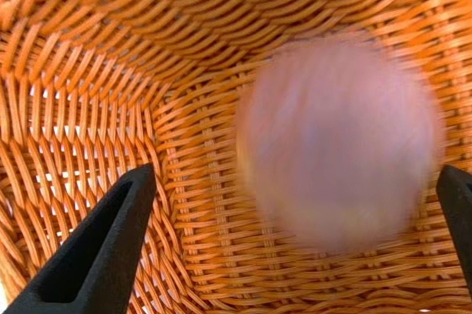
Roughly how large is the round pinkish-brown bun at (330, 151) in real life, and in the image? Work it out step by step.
True size ≈ 9.3 cm
Edges: (278, 229), (395, 56)
Size in pixels = √((395 - 278)² + (229 - 56)²) = 209 px
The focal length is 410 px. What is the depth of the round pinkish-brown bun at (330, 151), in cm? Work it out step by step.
Distance = focal length × true size / size in pixels = 410 × 9.3 / 209 = 18.2 cm
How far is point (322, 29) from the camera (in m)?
0.18
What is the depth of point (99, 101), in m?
0.20
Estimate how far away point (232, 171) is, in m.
0.21
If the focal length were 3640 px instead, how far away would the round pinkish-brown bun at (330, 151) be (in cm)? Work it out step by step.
Distance = focal length × true size / size in pixels = 3640 × 9.3 / 209 = 162.0 cm
